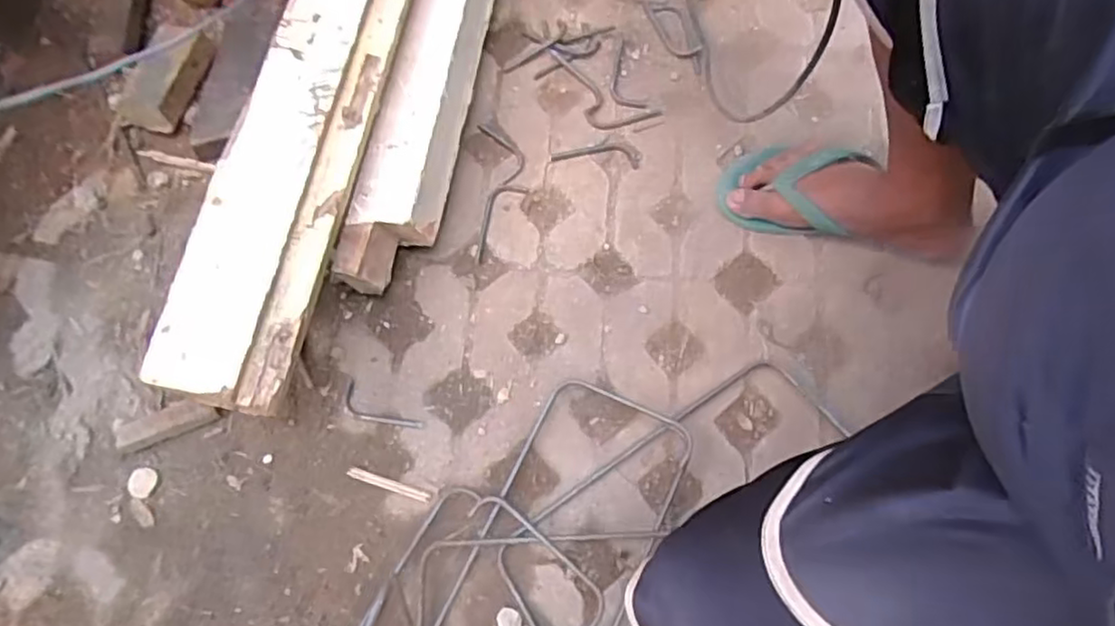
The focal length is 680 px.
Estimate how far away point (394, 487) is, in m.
0.695
